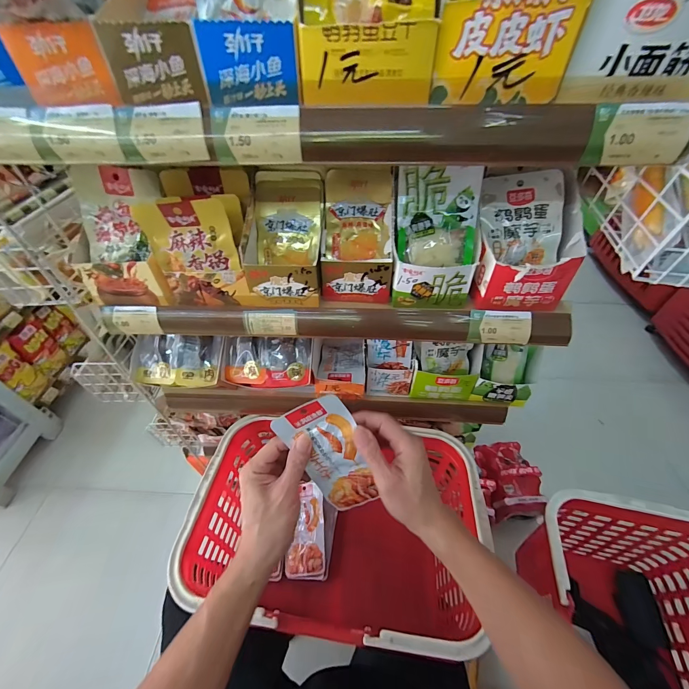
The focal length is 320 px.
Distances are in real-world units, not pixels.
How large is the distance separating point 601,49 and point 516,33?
0.06m

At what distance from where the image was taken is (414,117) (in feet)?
0.81

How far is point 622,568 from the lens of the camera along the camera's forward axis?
625 mm

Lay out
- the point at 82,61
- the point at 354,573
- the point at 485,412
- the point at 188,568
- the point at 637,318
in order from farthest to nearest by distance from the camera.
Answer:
the point at 637,318, the point at 354,573, the point at 485,412, the point at 188,568, the point at 82,61

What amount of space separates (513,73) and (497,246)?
0.594ft

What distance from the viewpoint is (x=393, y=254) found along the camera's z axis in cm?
36.0

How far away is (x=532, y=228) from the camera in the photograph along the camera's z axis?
0.36 meters

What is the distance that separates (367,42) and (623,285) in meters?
2.48

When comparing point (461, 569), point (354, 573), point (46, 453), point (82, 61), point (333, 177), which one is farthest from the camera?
point (46, 453)

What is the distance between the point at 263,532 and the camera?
0.31 metres

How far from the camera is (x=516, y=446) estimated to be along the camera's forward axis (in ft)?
3.79

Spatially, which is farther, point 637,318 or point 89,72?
point 637,318

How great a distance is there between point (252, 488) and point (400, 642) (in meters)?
0.26

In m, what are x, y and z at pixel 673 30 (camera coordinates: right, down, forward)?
(0.213, -0.204, 0.205)

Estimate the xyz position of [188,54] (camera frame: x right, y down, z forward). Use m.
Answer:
(-0.112, -0.208, 0.227)

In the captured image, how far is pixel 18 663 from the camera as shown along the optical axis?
1.00 metres

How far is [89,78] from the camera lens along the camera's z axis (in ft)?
0.79

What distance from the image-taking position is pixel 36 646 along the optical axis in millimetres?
1042

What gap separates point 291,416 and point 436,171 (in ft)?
0.98

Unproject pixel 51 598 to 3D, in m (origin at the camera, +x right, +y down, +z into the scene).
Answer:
(-1.027, 0.890, 1.109)

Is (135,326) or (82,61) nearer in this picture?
(82,61)

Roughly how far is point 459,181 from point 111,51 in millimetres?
310

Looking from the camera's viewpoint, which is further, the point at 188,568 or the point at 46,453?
the point at 46,453
